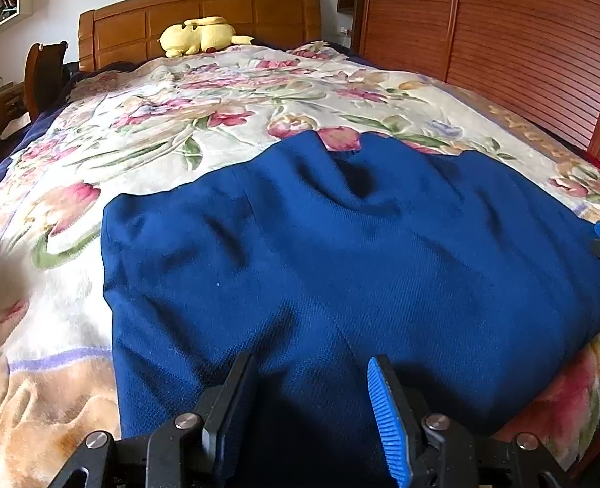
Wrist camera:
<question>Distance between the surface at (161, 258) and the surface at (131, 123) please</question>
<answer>The 3D distance between the surface at (161, 258) and the surface at (131, 123) comes to 20.9 inches.</answer>
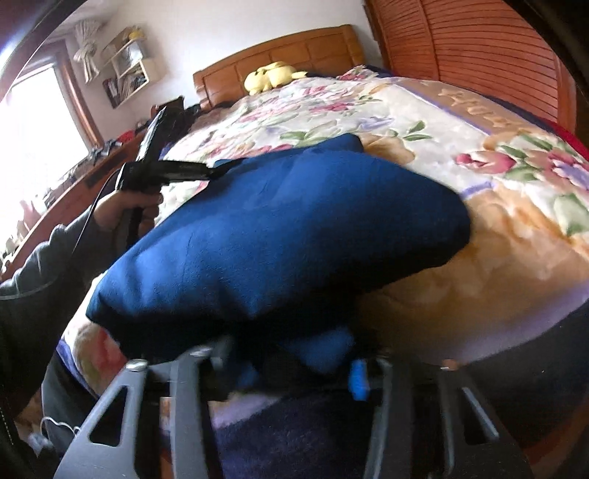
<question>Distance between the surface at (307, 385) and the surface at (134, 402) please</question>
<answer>The 3D distance between the surface at (307, 385) and the surface at (134, 402) comes to 3.4 inches.</answer>
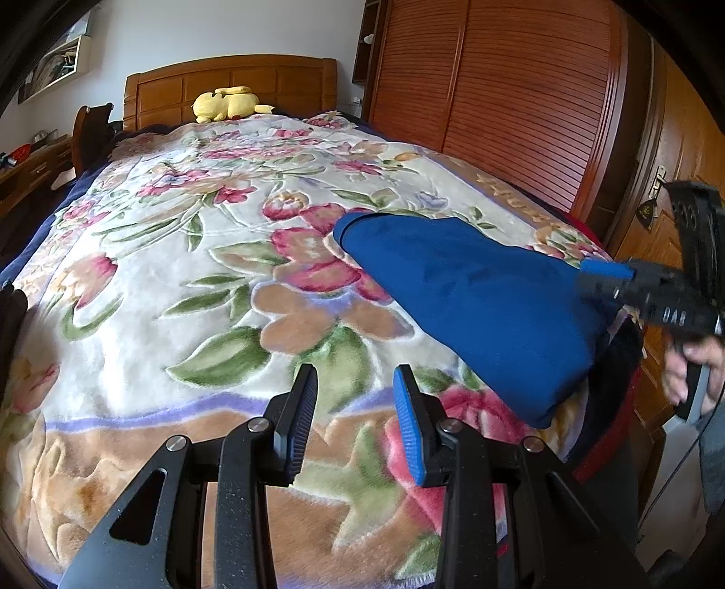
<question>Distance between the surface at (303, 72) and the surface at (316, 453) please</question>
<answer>The 3D distance between the surface at (303, 72) and the surface at (316, 453) comes to 80.2 inches.</answer>
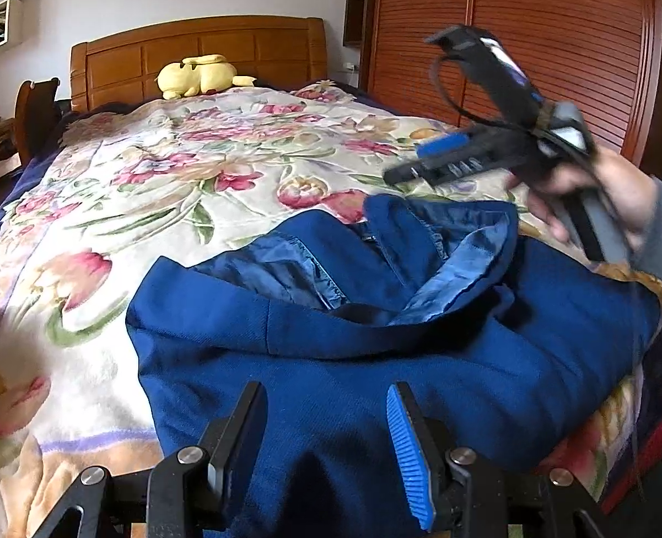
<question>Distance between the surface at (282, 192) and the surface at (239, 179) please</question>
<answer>The 3D distance between the surface at (282, 192) and the surface at (239, 179) comes to 4.2 inches.</answer>
